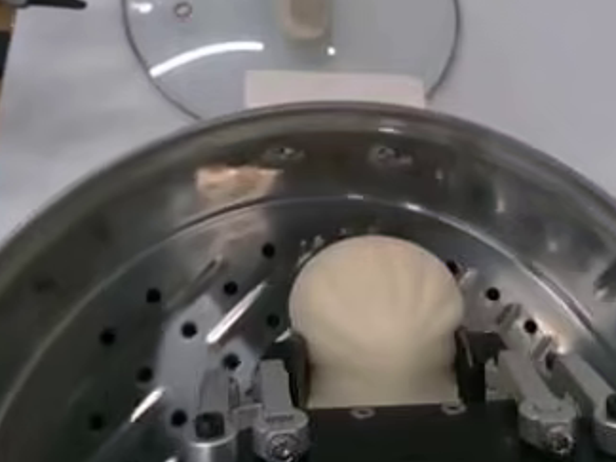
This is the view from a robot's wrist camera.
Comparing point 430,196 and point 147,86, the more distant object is point 147,86.
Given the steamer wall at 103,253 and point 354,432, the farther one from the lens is the steamer wall at 103,253.
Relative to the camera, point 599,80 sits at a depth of 0.526 m.
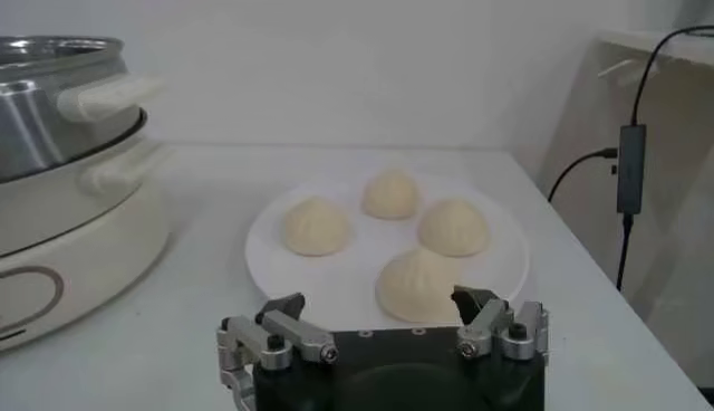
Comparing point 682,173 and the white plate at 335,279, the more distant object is point 682,173.
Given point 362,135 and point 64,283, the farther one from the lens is point 362,135.
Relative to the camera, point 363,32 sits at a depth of 0.609 m.
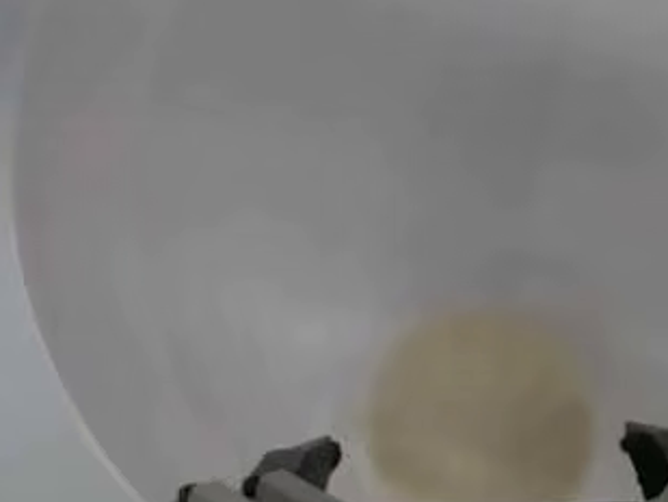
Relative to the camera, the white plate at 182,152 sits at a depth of 0.261 m.
